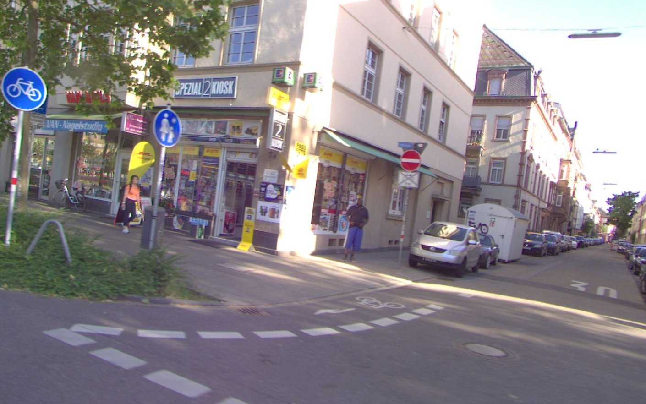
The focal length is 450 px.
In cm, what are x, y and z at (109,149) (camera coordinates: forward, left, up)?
(1807, 888, 211)

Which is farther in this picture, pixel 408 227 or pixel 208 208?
pixel 408 227

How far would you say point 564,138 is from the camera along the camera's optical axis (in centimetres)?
6588

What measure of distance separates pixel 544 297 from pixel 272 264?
6.92m

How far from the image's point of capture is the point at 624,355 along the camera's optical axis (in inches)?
268

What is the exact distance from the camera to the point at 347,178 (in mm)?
15413

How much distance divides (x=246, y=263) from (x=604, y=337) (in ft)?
22.4

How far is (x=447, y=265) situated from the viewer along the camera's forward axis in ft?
45.0

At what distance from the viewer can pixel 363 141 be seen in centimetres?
1490

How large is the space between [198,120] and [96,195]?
5.83m

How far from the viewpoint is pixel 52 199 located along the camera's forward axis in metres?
15.6

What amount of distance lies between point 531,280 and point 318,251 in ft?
24.5

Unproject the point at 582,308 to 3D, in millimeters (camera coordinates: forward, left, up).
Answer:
(10821, -5826, -2339)

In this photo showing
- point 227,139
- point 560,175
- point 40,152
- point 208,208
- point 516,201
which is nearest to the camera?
point 227,139

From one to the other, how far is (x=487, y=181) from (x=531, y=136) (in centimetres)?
552

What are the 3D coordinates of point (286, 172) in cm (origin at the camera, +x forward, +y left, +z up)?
(1197, 99, 75)

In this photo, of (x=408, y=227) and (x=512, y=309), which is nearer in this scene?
(x=512, y=309)

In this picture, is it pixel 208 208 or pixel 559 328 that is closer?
pixel 559 328

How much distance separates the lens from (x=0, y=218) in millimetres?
7156

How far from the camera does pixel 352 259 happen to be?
529 inches

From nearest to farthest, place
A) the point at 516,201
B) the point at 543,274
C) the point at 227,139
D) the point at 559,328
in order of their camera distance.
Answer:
the point at 559,328, the point at 227,139, the point at 543,274, the point at 516,201

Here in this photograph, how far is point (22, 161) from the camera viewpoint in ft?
24.9

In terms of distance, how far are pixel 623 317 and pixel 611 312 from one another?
0.71 m
